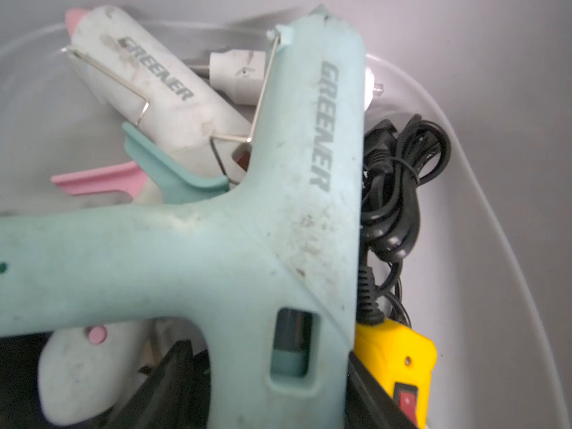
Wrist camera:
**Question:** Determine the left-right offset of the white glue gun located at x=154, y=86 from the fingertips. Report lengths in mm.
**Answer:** Left 51 millimetres

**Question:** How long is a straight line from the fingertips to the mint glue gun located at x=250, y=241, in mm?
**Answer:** 52 millimetres

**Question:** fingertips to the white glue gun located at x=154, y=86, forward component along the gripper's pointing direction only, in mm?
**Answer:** 68 millimetres

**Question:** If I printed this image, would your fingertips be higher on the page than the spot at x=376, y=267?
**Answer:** No

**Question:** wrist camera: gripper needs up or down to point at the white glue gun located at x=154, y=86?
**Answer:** Up

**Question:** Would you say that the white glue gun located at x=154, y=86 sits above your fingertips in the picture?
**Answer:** Yes

